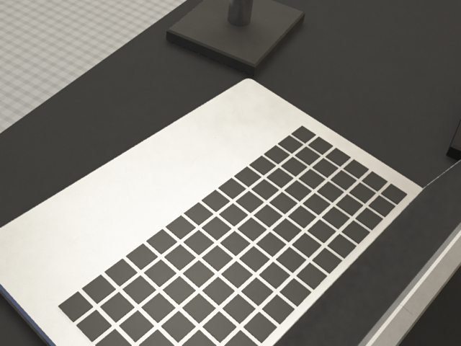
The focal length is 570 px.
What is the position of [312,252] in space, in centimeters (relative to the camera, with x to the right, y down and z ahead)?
(6.1, 5.9, 42.0)

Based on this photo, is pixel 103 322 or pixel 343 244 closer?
pixel 103 322

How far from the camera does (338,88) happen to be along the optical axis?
0.579 m

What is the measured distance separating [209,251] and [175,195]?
0.059 meters

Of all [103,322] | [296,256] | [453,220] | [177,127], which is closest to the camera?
[453,220]

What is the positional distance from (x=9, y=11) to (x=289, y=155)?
1.923 m

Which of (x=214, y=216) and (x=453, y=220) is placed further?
(x=214, y=216)

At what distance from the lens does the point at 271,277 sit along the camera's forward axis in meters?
0.401

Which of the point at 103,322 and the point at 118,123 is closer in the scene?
the point at 103,322

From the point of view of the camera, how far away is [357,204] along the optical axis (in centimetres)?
45.6

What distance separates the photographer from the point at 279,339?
36.0cm

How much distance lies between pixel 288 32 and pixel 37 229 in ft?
1.148

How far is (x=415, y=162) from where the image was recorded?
51.6 centimetres

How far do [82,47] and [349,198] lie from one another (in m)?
1.718

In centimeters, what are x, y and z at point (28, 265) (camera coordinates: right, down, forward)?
(-13.8, 6.3, 39.0)

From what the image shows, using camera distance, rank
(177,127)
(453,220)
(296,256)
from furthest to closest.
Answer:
(177,127) > (296,256) > (453,220)

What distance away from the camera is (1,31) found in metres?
2.012

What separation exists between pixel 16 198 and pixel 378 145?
12.54 inches

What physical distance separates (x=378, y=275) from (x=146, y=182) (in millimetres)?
228

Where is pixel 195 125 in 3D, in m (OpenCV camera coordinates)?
(-0.031, -0.042, 0.502)

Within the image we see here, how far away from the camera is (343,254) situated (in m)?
0.421

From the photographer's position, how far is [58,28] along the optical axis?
2.058 meters

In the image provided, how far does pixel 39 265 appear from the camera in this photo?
0.391m
